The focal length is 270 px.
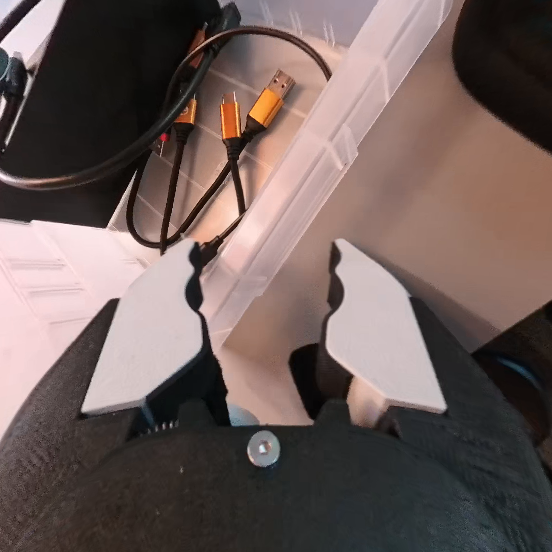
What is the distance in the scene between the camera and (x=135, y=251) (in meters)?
0.204

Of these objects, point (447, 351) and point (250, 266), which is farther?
point (250, 266)

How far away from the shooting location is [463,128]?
0.124m

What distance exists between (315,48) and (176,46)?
91 mm

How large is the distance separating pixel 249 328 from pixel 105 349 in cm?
9.9

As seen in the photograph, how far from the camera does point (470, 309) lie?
0.123 m

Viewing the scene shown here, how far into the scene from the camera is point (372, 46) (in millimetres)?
94

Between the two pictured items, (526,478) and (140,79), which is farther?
(140,79)

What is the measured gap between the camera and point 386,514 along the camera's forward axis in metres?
0.045

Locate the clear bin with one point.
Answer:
[346, 134]

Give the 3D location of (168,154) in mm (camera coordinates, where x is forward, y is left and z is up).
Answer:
(192, 80, 90)

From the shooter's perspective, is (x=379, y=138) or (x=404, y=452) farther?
(x=379, y=138)

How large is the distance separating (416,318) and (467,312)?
2.26 inches

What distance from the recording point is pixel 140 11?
14.1 cm

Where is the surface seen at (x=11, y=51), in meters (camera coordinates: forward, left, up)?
(0.294, 0.313, 0.266)

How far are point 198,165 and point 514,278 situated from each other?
0.184 metres

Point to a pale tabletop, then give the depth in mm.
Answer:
(433, 218), 129 mm

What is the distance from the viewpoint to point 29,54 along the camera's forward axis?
0.912ft

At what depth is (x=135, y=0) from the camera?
13.7 centimetres
